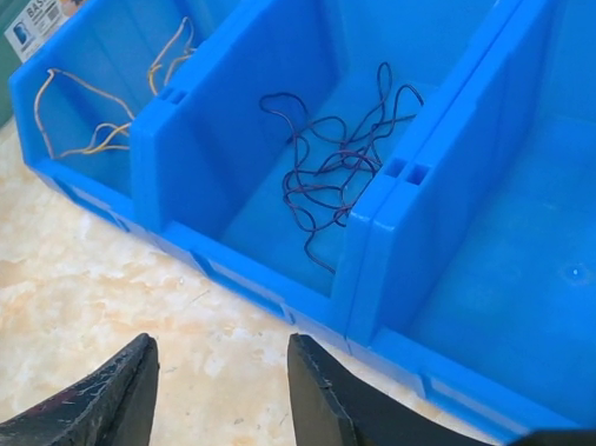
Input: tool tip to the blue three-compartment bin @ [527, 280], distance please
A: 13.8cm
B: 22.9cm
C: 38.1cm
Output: B
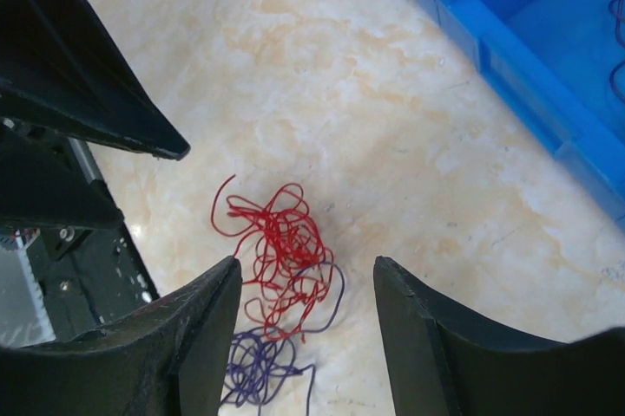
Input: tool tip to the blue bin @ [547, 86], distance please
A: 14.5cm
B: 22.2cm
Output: A
